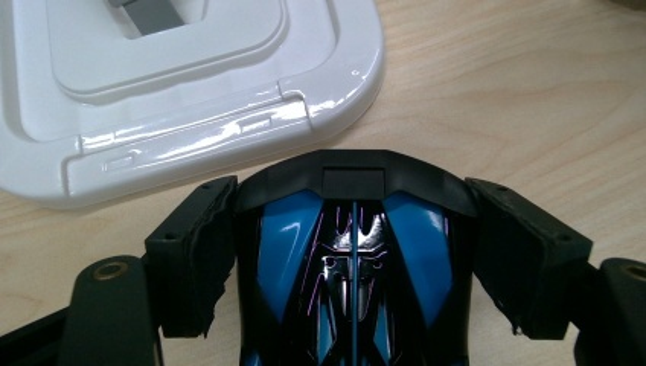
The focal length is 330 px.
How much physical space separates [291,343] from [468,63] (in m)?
0.125

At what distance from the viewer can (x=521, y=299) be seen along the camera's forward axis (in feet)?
0.232

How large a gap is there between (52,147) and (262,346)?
0.115 meters

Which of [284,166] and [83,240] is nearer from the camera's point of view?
[284,166]

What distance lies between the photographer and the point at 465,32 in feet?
0.455

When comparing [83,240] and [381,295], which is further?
[83,240]

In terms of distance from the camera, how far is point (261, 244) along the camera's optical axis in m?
0.076

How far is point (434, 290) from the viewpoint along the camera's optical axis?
0.238 ft

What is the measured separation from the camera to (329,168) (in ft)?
0.261

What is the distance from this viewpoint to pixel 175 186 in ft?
0.426

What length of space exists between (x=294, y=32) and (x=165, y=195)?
0.084m

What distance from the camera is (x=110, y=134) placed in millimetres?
126

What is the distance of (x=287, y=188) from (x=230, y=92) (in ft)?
0.228

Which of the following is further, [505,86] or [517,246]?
[505,86]

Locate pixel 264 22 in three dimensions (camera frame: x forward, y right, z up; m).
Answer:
(0.134, -0.024, 0.066)

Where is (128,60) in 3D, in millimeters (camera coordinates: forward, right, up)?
(132, -78, 50)

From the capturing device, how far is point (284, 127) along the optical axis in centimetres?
12.3
